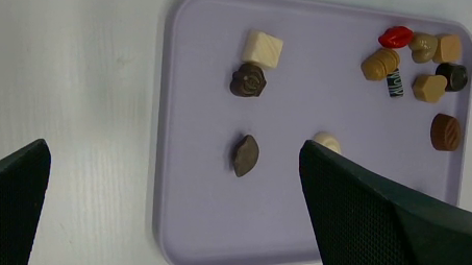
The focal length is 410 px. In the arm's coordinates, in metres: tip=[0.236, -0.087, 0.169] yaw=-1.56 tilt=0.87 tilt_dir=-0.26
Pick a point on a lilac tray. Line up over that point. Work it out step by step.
Lilac tray: pixel (220, 221)
Going straight down, the gripper lands at: (110, 119)
Gap right in the image ≈ 0.088 m
Gap up in the image ≈ -0.086 m
Image right, in the arm's axes = (cos(yaw), sin(yaw)) = (cos(-1.56), sin(-1.56)) = (0.011, -1.000)
Image up, in the arm's axes = (-sin(yaw), cos(yaw)) = (1.000, 0.011)
Move = gap right · image right + gap up · image up = 0.088 · (0.011, -1.000) + (-0.086) · (1.000, 0.011) = (-0.085, -0.089) m
Target = tip + move = (0.236, -0.087) + (-0.085, -0.089) = (0.151, -0.176) m
Distance to move = √((-0.085)² + (-0.089)²) = 0.123 m
Lined up before moving (within 0.02 m)? 0.123 ≥ 0.02, so no
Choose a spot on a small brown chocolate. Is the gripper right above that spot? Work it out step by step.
Small brown chocolate: pixel (248, 82)
Going straight down, the gripper lands at: (110, 119)
Gap right in the image ≈ 0.102 m
Gap up in the image ≈ 0.026 m
Image right, in the arm's axes = (cos(yaw), sin(yaw)) = (cos(-1.56), sin(-1.56)) = (0.011, -1.000)
Image up, in the arm's axes = (-sin(yaw), cos(yaw)) = (1.000, 0.011)
Move = gap right · image right + gap up · image up = 0.102 · (0.011, -1.000) + 0.026 · (1.000, 0.011) = (0.027, -0.102) m
Target = tip + move = (0.236, -0.087) + (0.027, -0.102) = (0.263, -0.189) m
Distance to move = √(0.027² + (-0.102)²) = 0.106 m
Lined up (within 0.02 m)? 0.106 ≥ 0.02, so no
